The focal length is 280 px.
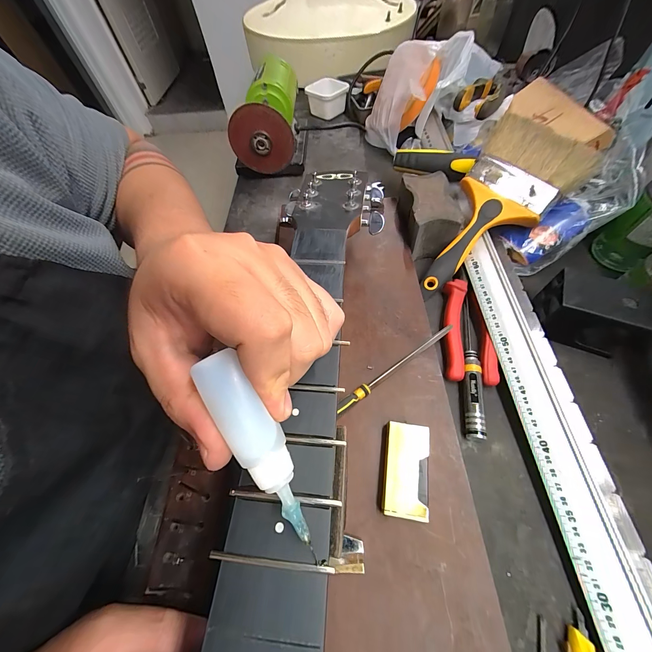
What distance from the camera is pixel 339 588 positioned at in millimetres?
196

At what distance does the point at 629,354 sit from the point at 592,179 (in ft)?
0.651

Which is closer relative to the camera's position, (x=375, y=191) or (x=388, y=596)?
(x=388, y=596)

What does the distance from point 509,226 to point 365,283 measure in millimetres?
192

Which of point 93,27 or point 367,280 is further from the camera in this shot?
point 93,27

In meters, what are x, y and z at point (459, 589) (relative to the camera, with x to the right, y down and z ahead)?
(0.094, 0.184, 0.196)

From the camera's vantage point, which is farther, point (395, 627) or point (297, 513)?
point (395, 627)

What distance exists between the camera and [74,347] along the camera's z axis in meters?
0.200

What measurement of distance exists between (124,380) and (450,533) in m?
0.291

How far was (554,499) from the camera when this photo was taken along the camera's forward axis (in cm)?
22.8

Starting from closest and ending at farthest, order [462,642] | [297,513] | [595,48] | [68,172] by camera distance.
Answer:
[297,513]
[462,642]
[68,172]
[595,48]

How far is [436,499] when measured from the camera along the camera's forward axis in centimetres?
22.1

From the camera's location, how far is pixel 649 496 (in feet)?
0.774

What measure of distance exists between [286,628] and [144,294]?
0.154 m

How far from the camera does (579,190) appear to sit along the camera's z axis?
323 millimetres

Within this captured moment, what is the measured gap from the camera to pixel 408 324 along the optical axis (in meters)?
0.305

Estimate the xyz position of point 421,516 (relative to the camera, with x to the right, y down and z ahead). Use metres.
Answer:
(0.071, 0.142, 0.207)

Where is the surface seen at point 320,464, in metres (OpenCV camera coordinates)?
(-0.003, 0.072, 0.145)

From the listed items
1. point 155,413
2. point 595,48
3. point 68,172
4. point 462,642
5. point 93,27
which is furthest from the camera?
point 93,27

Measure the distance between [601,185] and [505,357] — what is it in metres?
0.235

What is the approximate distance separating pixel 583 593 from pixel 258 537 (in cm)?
24.7

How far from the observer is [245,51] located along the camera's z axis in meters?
1.294

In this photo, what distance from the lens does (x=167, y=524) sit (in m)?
0.230
